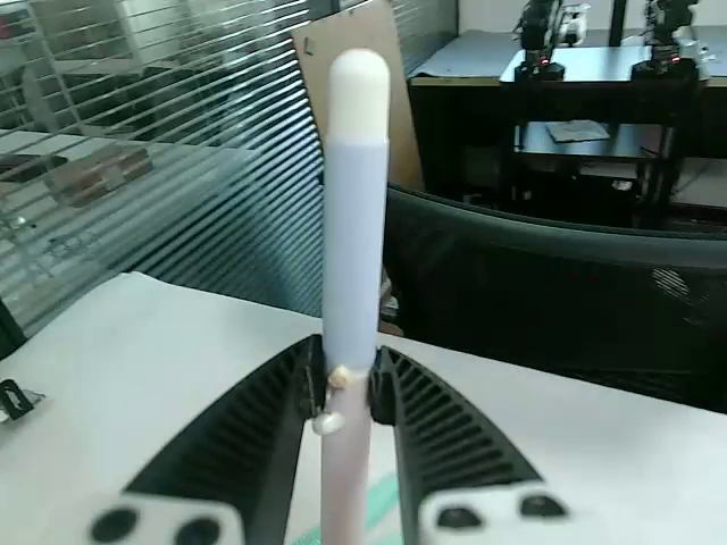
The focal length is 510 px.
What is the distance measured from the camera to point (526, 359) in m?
0.62

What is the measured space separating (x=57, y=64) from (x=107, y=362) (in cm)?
42.6

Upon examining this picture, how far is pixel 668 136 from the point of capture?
108.0 cm

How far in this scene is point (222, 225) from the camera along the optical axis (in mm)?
1003

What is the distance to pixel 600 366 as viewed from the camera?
0.58 meters

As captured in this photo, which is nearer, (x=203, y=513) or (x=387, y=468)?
(x=203, y=513)

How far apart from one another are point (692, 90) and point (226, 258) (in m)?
0.97

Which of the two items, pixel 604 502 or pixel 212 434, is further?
pixel 604 502

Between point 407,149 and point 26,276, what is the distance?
0.84 meters

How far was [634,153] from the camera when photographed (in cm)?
109.6

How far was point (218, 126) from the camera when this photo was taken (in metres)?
0.96

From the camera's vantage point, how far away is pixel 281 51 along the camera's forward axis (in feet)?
3.45

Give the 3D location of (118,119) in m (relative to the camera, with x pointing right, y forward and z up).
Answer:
(-0.405, 0.809, 0.241)

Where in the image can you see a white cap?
[352, 226]

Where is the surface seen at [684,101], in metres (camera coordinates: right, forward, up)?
(0.611, 1.019, 0.340)

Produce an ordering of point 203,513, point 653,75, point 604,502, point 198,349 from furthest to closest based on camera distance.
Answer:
point 653,75, point 198,349, point 604,502, point 203,513

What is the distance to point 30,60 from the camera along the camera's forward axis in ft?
2.27
